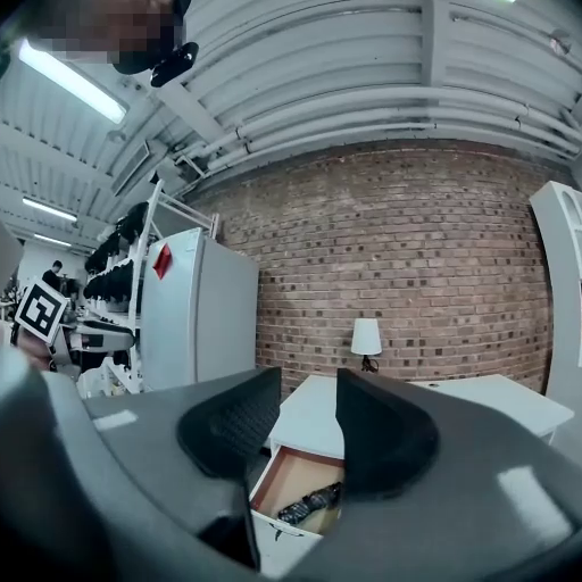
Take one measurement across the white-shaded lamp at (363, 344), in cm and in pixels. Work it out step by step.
True span ≈ 14.2 cm
Opposite edges: (351, 344), (380, 344)
Span in pixels = 380 − 351 = 29 px
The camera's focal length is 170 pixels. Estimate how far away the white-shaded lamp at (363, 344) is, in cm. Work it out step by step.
Distance = focal length × true span / span in pixels = 170 × 14.2 / 29 = 83.2 cm
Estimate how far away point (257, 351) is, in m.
1.181
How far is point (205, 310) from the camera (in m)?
0.730
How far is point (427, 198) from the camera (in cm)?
93.4
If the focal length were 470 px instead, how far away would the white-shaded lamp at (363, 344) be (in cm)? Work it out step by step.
Distance = focal length × true span / span in pixels = 470 × 14.2 / 29 = 230.1 cm
